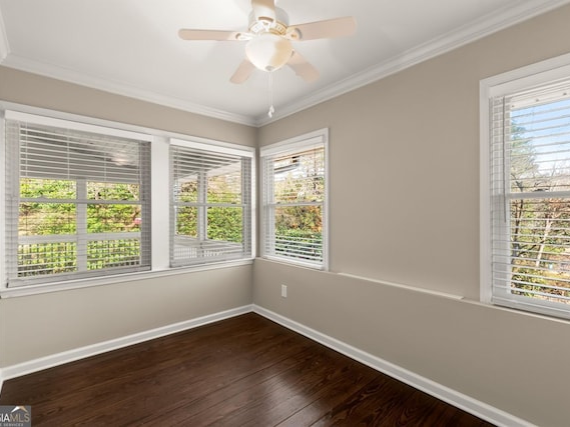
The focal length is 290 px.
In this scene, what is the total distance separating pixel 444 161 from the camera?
7.12ft

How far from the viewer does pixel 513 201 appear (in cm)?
192

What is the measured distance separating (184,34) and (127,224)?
2.08 m

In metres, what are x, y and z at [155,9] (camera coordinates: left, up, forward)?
(0.81, 1.28, 1.85)

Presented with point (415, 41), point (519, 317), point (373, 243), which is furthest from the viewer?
point (373, 243)

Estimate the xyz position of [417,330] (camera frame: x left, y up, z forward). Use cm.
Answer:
(-102, -90, 226)

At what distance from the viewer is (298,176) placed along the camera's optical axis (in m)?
3.49

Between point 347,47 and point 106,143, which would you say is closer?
point 347,47

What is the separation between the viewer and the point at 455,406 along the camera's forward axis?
6.59 feet

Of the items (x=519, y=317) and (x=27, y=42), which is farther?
(x=27, y=42)

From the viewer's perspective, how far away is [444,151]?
2167mm

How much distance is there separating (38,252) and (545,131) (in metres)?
3.89

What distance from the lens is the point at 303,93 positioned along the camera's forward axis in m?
3.13

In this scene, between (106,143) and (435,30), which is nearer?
(435,30)

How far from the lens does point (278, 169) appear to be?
12.4 ft

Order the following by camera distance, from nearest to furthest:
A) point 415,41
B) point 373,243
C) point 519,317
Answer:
point 519,317
point 415,41
point 373,243

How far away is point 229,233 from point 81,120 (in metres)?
1.96

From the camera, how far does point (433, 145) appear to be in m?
2.23

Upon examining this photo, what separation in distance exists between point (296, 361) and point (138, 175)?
243 cm

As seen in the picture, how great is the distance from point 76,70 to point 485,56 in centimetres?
326

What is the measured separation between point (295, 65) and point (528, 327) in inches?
86.0

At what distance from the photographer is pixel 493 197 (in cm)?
194

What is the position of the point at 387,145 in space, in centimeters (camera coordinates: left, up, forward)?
(-88, 59, 253)
